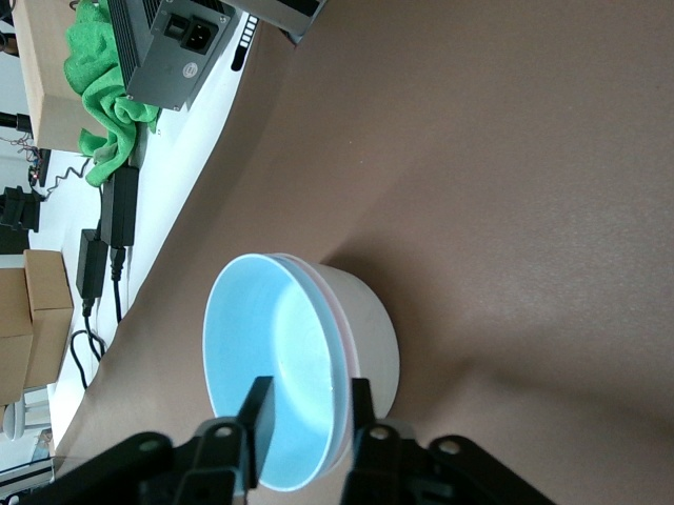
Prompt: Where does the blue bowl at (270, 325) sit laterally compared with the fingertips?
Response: left 3.3 centimetres

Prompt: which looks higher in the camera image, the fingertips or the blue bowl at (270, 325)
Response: the blue bowl at (270, 325)

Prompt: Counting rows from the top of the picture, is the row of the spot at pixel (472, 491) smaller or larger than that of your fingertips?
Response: larger

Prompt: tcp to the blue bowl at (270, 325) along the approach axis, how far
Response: approximately 9.9 centimetres

